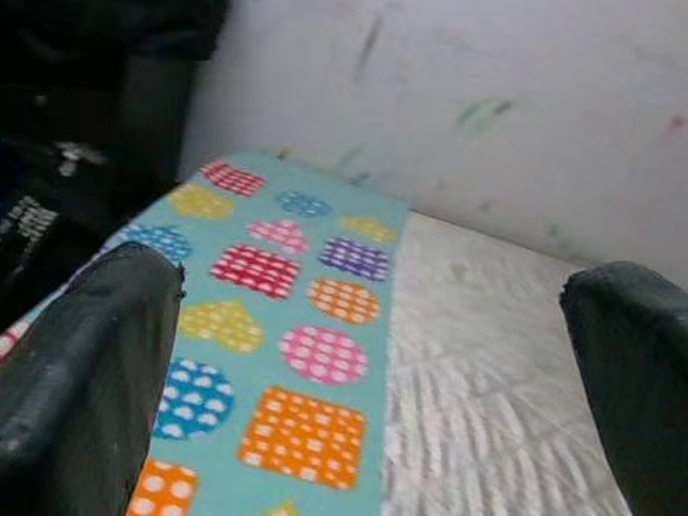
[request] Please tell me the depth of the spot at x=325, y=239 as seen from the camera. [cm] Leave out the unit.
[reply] 111.5
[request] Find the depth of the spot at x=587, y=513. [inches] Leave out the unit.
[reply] 26.4
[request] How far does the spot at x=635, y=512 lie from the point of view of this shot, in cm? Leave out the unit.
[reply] 8.6
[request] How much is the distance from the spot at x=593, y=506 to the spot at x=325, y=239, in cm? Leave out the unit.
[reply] 62.3
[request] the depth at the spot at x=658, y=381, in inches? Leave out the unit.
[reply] 3.0
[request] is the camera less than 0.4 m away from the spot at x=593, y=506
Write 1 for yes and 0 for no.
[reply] 0
